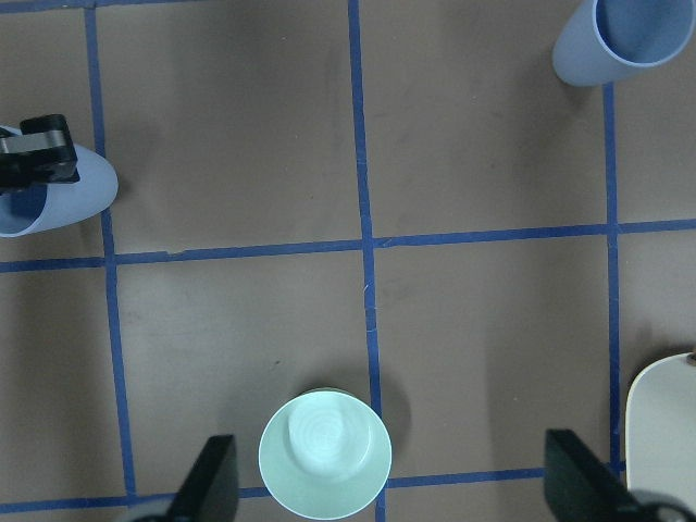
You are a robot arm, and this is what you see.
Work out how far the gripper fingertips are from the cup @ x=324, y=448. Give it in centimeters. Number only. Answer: 36.1
